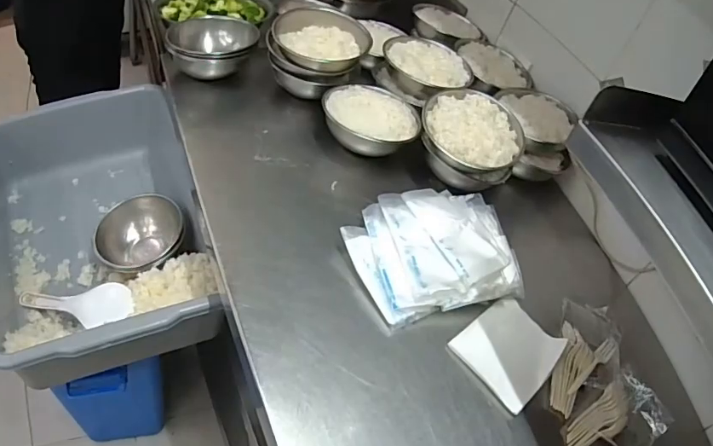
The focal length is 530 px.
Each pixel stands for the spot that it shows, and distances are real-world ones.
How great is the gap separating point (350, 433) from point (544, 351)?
0.315 metres

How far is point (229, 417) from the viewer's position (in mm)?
1145

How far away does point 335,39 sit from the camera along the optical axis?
0.920m

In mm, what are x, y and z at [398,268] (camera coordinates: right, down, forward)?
(55, 59, 686)

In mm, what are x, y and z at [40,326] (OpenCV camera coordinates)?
(-545, 151, 778)

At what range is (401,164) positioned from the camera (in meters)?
0.926

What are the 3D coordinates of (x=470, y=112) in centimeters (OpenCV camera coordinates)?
(18.4, -18.6, 83.4)

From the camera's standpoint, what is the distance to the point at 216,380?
4.035 ft

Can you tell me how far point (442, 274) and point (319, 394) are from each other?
0.231 metres

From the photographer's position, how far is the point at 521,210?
997 millimetres

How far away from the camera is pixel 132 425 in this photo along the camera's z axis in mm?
1111

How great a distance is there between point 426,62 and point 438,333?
0.511 m

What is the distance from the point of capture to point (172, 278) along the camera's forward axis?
82.4 centimetres

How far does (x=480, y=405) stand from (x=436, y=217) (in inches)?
10.49

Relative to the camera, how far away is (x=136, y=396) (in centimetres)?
101.3

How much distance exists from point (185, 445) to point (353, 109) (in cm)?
92.4

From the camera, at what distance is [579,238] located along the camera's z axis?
0.966 m
